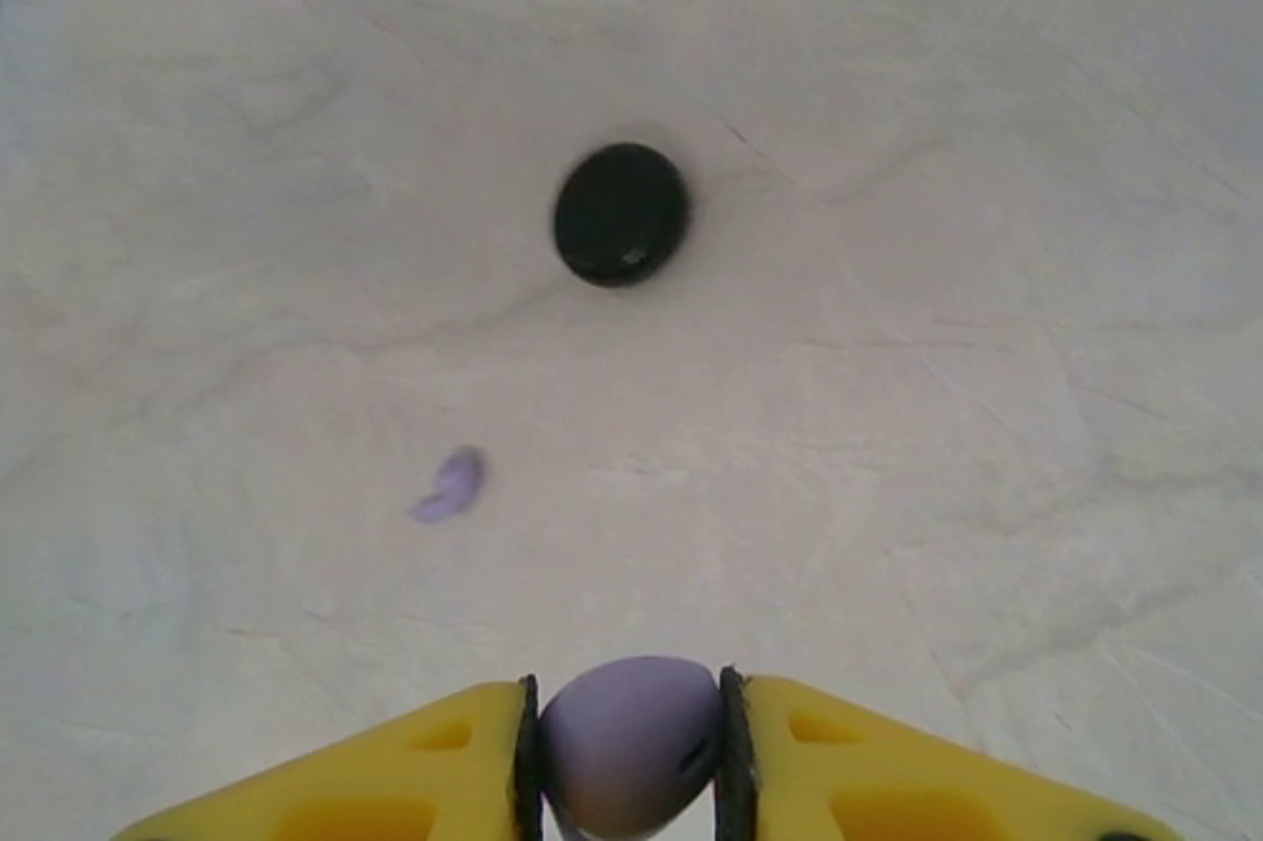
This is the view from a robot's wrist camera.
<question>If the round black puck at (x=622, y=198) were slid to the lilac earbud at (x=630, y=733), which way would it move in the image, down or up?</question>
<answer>down</answer>
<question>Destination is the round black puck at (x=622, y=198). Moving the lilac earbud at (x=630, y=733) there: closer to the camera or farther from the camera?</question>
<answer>farther</answer>
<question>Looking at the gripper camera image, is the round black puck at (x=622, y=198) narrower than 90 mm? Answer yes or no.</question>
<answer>yes</answer>
